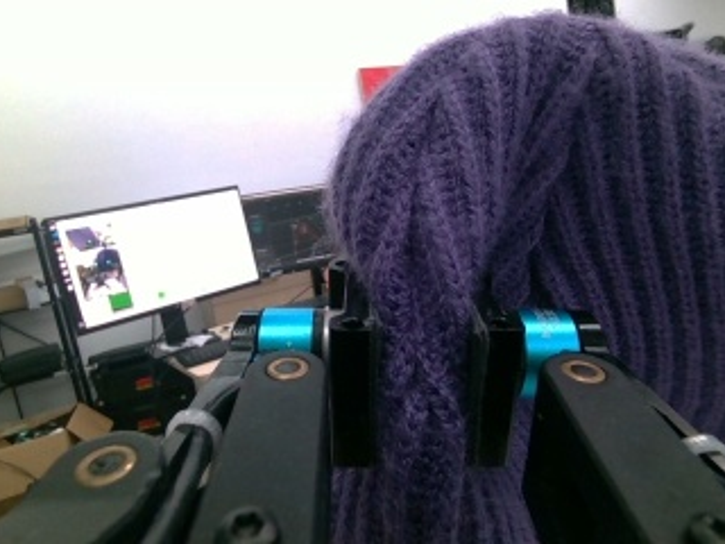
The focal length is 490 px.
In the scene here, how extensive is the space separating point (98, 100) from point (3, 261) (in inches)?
40.90

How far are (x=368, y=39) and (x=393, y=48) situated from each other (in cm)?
19.5

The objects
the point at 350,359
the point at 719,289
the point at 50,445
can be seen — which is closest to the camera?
the point at 350,359

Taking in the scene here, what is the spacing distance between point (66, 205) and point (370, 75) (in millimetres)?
2092

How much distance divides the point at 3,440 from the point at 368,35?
10.410 ft

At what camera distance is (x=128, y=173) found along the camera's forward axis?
2.838 metres

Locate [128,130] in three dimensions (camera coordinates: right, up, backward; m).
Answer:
(-1.360, 0.821, -2.830)

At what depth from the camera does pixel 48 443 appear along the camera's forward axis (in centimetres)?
212.2

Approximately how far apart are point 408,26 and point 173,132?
72.11 inches

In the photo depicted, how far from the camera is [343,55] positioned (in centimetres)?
332.6

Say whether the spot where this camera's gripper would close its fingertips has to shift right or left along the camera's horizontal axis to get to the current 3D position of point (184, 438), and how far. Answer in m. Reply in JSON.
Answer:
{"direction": "left", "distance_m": 0.033}

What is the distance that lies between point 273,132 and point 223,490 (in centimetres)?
328.6

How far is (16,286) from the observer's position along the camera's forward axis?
2.539 meters

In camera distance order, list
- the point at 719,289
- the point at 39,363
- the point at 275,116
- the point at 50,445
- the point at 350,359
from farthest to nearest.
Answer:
the point at 275,116 > the point at 39,363 > the point at 50,445 > the point at 719,289 > the point at 350,359

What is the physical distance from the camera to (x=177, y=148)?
2.937 metres

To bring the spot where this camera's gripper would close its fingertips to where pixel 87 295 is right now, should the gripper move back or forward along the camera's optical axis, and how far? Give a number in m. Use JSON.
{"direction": "forward", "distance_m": 1.392}

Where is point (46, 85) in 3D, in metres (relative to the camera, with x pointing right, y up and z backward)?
(-1.734, 1.026, -2.664)

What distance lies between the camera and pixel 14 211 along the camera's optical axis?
2.630m

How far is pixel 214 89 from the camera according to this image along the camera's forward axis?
3.006 meters

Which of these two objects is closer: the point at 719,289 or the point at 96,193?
the point at 719,289

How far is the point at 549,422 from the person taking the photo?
7.2cm

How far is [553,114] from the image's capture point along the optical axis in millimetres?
97

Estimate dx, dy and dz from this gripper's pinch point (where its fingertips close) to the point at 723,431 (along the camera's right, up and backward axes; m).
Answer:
(0.075, -0.030, -0.001)

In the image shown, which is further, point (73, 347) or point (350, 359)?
point (73, 347)

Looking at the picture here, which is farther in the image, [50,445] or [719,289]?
[50,445]

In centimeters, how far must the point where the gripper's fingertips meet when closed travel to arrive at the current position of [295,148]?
323.8

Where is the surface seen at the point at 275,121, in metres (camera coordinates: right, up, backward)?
(-0.562, 0.969, -3.160)
